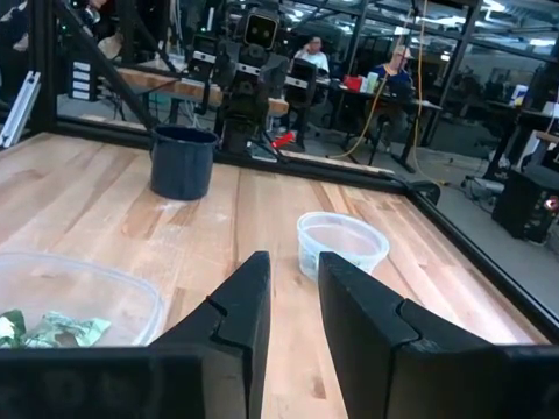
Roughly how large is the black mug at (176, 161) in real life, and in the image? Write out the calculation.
True span ≈ 8.4 cm
Opposite edges: (151, 157), (211, 168)
Span in pixels = √((211 - 151)² + (168 - 157)²) = 61 px
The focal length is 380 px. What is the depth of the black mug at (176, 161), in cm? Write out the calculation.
Distance = focal length · true span / span in pixels = 380 · 8.4 / 61 = 52.3 cm
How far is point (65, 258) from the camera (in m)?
0.375
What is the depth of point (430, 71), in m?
3.994
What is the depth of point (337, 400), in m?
0.290
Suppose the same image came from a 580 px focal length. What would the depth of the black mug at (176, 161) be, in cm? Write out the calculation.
Distance = focal length · true span / span in pixels = 580 · 8.4 / 61 = 79.9 cm
